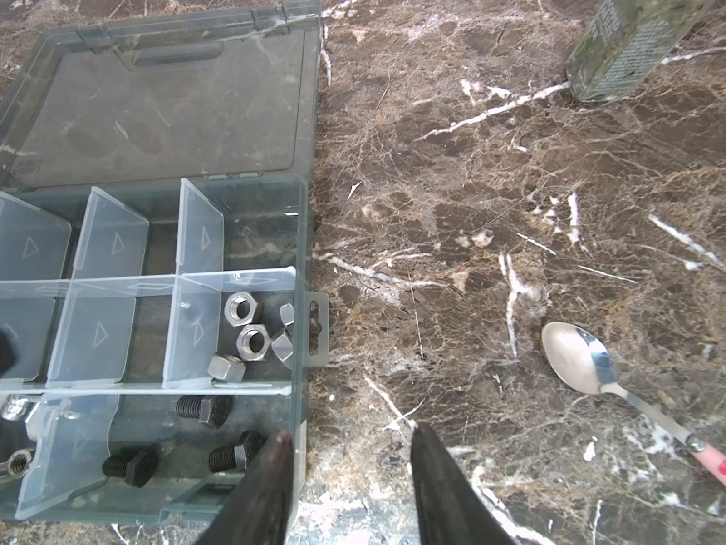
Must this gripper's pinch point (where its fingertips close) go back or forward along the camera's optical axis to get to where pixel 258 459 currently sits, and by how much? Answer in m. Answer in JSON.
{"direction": "back", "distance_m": 0.017}

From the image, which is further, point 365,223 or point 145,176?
point 145,176

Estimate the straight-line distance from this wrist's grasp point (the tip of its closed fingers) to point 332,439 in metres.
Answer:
0.13

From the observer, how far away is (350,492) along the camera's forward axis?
204 millimetres

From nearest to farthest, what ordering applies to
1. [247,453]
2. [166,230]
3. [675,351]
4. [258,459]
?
1. [258,459]
2. [247,453]
3. [675,351]
4. [166,230]

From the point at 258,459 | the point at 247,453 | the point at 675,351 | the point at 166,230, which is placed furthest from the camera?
the point at 166,230

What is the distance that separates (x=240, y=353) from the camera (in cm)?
21.6

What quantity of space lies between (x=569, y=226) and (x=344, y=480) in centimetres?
23.7

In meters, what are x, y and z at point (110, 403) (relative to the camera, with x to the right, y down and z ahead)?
(-0.182, 0.088, 0.216)

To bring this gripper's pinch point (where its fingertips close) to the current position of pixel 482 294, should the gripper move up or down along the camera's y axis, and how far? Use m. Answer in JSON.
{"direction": "up", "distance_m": 0.035}

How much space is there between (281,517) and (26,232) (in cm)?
29.0

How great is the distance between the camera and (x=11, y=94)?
30.7cm

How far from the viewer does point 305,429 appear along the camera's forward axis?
0.20m

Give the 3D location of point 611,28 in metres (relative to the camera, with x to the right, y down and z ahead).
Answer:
(0.173, -0.160, 0.218)

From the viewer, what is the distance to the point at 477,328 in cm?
22.4

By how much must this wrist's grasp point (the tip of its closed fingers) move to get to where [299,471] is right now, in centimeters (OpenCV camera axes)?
(-3.2, 5.7, 8.0)

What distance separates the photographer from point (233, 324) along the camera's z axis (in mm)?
220

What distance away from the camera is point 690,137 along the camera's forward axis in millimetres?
250

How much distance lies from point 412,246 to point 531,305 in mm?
94

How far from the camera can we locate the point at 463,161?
257 mm

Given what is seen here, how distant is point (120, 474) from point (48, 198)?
19.6 centimetres

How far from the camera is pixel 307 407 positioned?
0.699 ft

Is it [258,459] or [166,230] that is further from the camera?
[166,230]

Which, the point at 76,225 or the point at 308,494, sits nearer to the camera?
the point at 308,494

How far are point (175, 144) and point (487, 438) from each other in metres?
0.34

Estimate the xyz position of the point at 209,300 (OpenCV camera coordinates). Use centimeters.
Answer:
(-11.1, 1.9, 21.9)

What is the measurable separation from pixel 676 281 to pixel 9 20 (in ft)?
2.29
